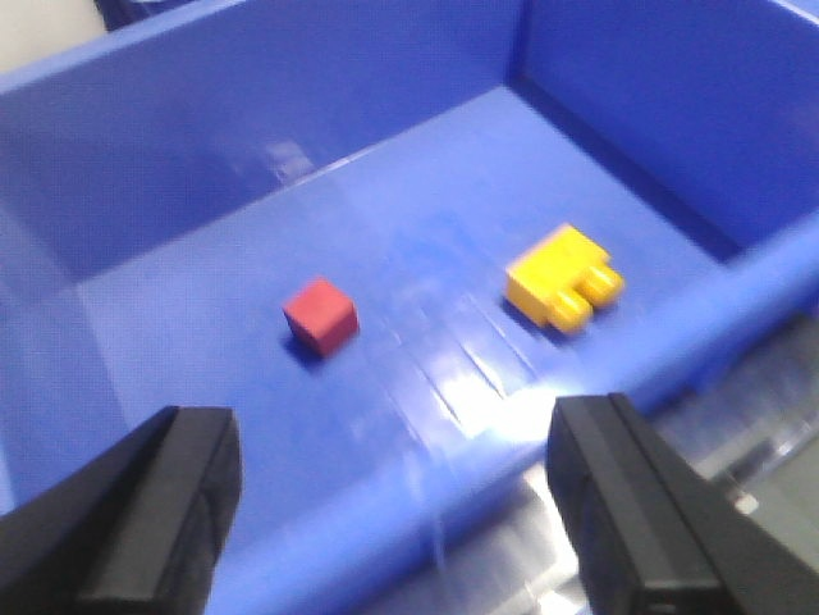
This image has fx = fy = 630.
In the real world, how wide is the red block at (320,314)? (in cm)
4.4cm
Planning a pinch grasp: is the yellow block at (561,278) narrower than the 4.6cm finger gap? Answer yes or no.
No
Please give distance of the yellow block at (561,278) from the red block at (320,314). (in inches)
6.3in
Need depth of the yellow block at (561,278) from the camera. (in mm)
415mm
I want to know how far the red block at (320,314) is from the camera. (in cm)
41.4cm
